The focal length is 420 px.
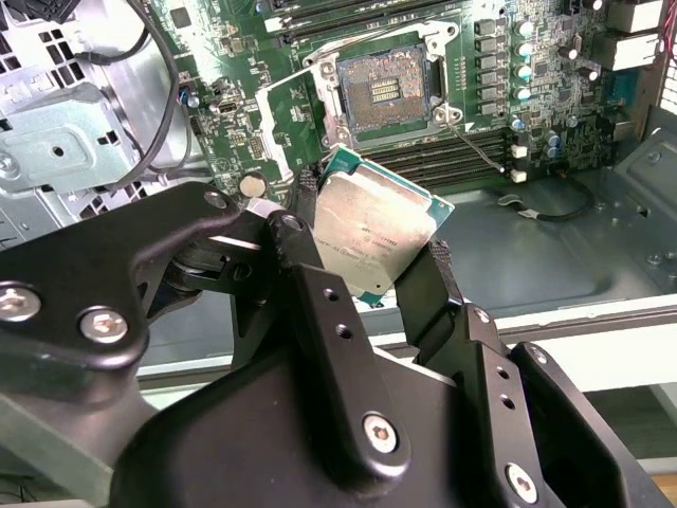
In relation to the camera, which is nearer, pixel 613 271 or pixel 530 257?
pixel 613 271

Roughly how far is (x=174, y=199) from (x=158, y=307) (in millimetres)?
26

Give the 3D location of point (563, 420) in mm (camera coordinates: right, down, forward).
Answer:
(53, 40, 97)

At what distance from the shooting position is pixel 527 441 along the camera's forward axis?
78 mm

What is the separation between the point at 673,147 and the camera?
0.788ft

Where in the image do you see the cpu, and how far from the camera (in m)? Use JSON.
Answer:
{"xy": [376, 227], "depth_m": 0.144}

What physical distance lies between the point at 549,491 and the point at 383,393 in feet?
0.11

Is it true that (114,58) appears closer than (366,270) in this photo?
No

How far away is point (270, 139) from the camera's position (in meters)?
0.26

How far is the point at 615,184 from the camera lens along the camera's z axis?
0.885ft

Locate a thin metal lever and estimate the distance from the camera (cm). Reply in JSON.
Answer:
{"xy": [479, 151], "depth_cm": 30.9}

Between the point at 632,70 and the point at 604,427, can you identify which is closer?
the point at 604,427

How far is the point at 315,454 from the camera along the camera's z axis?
6.3 cm

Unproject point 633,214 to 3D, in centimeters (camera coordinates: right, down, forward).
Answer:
(18.0, -2.3, 25.2)

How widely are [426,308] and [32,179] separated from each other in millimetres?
244

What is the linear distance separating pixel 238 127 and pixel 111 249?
25.2cm

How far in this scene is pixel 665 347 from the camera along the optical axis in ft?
0.72

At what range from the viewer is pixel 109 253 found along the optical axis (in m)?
0.07

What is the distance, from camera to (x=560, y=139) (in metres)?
0.31
